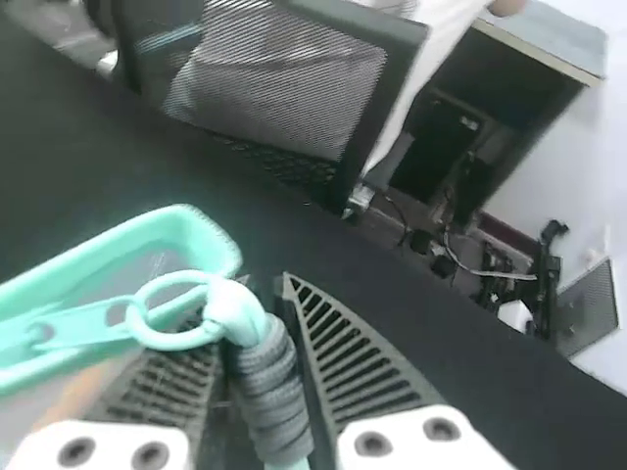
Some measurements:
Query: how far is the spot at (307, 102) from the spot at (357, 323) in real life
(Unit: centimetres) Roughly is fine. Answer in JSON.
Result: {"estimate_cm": 43}
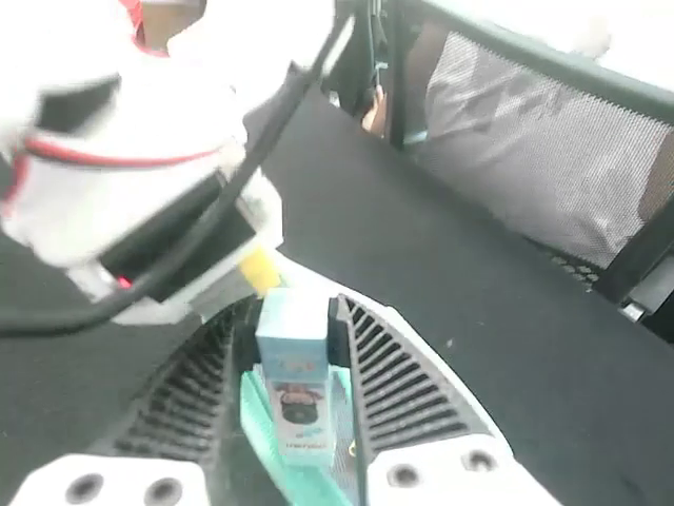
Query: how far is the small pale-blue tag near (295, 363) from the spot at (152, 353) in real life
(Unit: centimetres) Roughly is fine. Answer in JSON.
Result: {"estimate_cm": 22}
